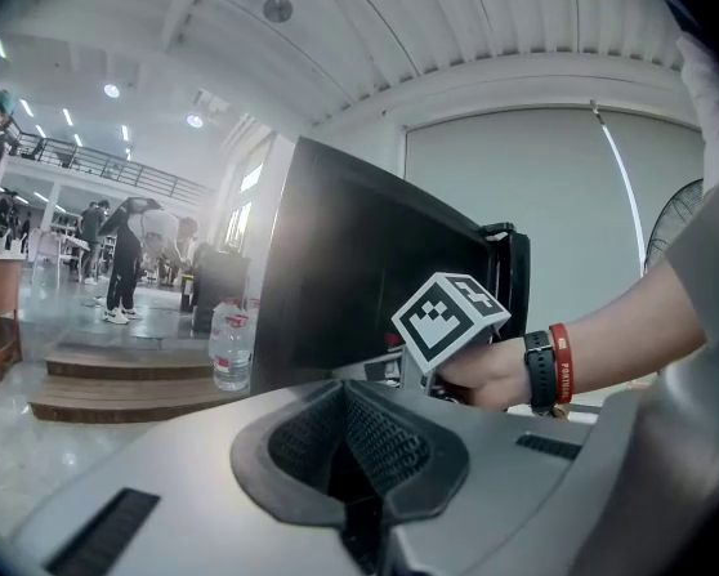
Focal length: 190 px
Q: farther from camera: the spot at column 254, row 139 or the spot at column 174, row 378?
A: spot at column 254, row 139
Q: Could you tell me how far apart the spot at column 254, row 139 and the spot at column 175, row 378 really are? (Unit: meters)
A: 6.64
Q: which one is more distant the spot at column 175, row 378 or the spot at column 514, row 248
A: spot at column 175, row 378
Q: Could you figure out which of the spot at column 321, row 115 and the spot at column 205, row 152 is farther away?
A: spot at column 205, row 152
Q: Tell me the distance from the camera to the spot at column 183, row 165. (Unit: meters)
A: 3.91
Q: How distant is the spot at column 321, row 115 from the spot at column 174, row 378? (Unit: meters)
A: 3.27
